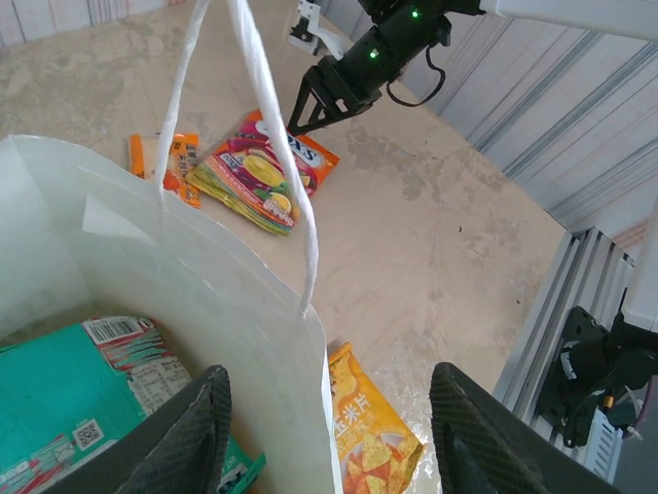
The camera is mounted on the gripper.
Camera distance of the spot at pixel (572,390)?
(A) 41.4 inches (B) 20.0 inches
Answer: B
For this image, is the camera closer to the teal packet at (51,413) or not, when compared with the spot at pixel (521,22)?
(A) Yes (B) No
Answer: A
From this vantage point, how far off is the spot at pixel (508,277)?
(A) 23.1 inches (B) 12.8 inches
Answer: A
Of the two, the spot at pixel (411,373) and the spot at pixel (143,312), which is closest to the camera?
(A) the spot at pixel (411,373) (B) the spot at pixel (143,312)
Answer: B
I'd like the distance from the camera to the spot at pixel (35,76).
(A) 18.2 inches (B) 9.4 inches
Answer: A
